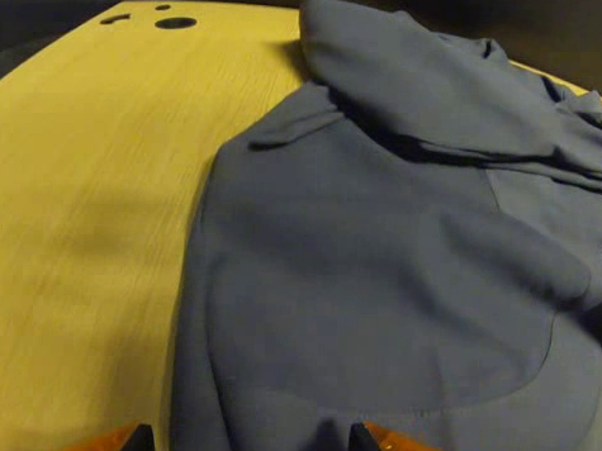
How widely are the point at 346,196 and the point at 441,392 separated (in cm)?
13.0

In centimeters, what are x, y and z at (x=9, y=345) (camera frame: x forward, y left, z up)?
(14.2, 13.2, -6.0)

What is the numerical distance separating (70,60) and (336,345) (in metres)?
0.42

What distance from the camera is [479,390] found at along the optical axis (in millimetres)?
156

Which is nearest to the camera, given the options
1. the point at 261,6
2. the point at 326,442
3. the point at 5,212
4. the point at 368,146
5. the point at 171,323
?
the point at 326,442

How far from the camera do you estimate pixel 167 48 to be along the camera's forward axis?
379 millimetres

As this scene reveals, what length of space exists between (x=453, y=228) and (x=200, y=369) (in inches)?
6.12

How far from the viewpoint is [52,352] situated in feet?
0.48

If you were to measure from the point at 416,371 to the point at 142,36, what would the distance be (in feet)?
1.54

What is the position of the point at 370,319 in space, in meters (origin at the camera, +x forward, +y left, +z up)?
(0.177, -0.032, -0.048)

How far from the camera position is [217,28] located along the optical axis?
430 millimetres

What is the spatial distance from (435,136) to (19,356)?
29.0 centimetres

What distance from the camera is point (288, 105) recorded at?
294 mm

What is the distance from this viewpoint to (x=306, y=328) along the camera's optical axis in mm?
170

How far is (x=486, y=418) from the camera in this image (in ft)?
0.48

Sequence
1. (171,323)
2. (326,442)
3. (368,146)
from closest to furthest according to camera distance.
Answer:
(326,442) → (171,323) → (368,146)

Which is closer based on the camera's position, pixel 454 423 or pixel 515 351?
pixel 454 423

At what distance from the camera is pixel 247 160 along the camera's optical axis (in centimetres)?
24.4

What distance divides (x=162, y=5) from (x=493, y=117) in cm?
48.5

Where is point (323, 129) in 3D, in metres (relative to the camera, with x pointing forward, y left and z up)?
(0.283, -0.017, 0.078)

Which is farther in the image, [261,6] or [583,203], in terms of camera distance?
[261,6]

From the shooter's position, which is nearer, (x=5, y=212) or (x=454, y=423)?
(x=454, y=423)

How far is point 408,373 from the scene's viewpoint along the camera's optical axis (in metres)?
0.16
